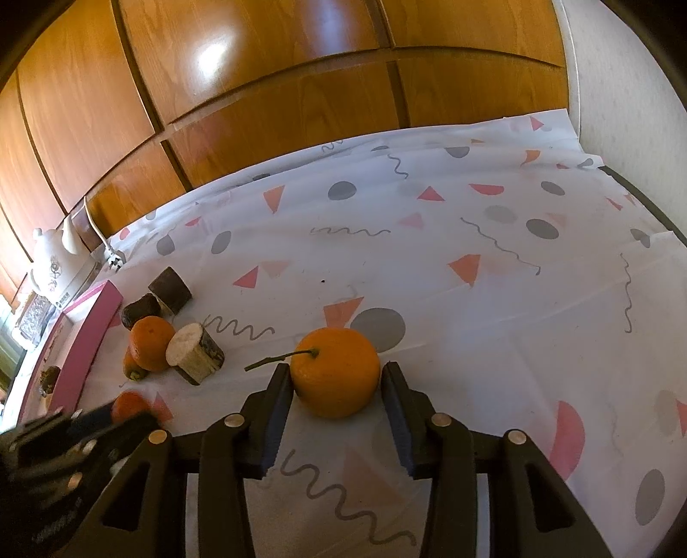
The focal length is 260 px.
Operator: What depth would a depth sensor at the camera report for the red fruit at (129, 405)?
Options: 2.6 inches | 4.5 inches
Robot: 4.5 inches
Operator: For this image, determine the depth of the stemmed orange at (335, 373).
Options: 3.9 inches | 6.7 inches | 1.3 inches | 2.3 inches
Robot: 3.9 inches
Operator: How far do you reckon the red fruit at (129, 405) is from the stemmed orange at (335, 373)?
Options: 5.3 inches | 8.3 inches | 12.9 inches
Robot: 5.3 inches
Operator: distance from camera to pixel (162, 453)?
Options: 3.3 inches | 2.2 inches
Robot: 2.2 inches
